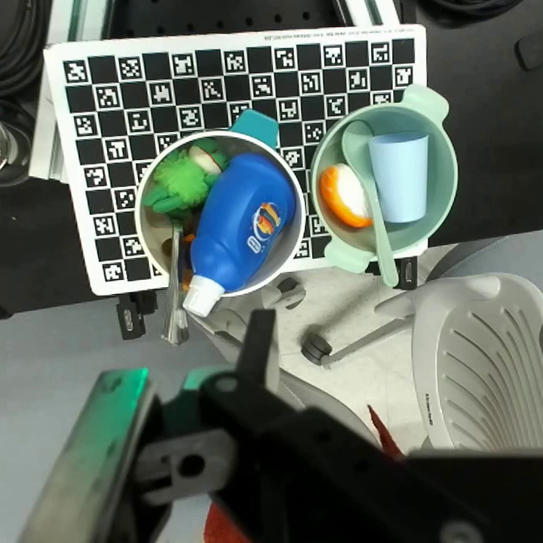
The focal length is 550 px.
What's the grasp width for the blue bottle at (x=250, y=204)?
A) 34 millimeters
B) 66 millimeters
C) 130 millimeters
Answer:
B
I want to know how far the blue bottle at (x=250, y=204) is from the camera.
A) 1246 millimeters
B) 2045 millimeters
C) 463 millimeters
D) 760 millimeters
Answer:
C
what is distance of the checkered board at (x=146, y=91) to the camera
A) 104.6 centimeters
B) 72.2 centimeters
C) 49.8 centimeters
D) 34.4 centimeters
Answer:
C
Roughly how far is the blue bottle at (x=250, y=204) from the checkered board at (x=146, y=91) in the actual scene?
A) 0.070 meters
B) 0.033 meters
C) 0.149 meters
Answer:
C
